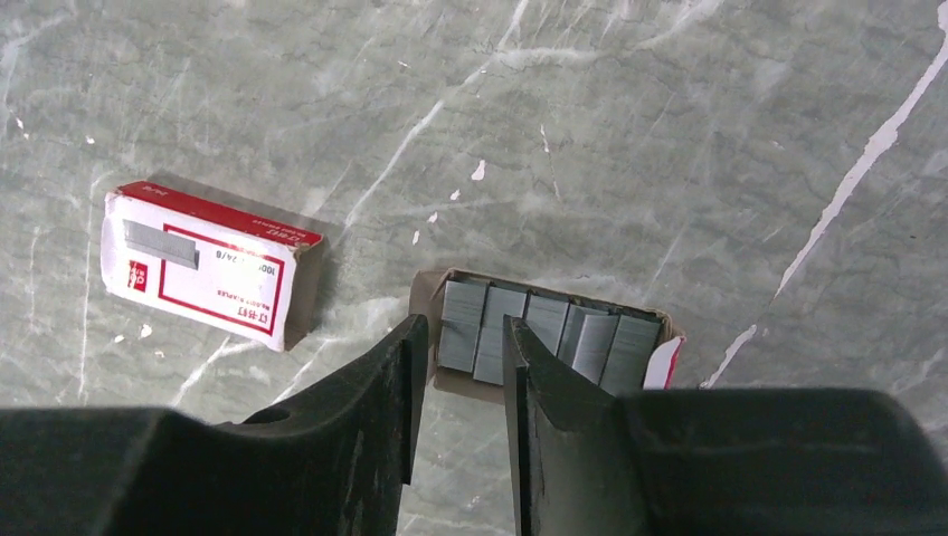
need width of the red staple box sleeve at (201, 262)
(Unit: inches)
About 1.6 inches
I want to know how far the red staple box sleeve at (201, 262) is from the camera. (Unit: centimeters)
About 15.7 centimeters
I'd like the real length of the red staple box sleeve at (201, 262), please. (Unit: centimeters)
About 7.1 centimeters
